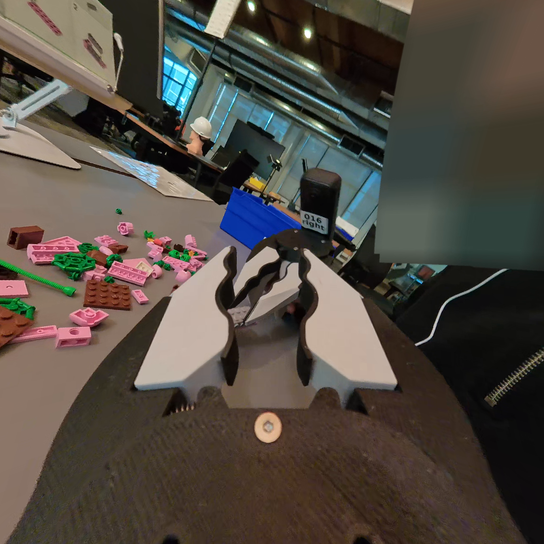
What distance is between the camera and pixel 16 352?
0.423 ft

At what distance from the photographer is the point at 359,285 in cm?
216.2

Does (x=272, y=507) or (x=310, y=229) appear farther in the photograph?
(x=310, y=229)

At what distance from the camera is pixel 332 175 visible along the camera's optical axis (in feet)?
0.799

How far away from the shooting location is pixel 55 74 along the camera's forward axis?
0.303m

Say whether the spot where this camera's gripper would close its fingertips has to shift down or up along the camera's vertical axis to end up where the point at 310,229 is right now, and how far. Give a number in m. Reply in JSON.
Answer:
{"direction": "up", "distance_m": 0.043}

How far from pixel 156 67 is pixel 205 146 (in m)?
3.720

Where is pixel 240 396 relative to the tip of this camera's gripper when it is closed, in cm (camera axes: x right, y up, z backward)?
(-2.5, -11.5, -3.3)

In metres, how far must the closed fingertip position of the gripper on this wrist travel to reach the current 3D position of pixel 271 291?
0.080

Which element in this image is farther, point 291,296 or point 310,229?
point 310,229

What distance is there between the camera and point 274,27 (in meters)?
4.021

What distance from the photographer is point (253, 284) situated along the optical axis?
24.2 cm

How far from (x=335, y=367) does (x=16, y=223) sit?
300 millimetres

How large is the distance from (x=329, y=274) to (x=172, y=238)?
0.327 m

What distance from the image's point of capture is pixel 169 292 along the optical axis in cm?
24.7

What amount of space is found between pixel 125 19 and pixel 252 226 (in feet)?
1.300

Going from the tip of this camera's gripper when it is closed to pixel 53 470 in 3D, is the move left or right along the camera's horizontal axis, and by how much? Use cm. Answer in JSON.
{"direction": "left", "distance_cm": 4.5}

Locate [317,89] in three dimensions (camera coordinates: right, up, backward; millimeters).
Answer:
(879, 3531, -4413)

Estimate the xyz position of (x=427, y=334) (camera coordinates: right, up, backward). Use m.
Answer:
(0.163, -0.066, -0.240)

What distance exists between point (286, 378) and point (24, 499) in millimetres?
182

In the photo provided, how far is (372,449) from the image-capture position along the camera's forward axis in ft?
0.154

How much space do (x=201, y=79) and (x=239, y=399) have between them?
2710 mm

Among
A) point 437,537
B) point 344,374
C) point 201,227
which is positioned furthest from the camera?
point 201,227

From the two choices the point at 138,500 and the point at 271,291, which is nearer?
the point at 138,500

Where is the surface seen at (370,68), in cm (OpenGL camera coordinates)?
(154.6, 318.4, -357.4)

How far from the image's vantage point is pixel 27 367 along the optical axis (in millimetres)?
125

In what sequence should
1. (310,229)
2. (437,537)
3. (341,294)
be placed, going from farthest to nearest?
(310,229)
(341,294)
(437,537)
